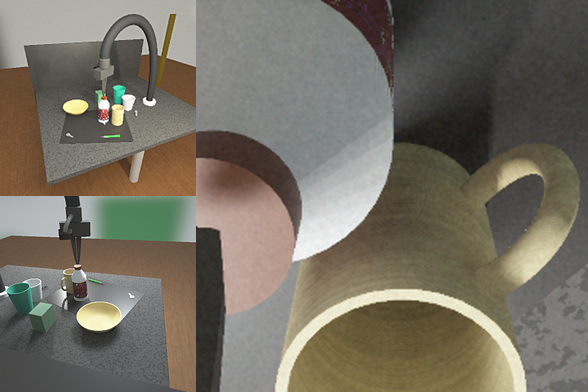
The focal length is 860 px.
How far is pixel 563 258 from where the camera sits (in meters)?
0.326

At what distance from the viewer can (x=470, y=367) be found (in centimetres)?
27.4

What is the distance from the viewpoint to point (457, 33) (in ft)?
0.951

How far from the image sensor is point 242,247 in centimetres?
14.8

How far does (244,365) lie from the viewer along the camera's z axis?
34.6 cm

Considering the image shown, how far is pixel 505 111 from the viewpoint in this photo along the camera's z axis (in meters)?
0.302
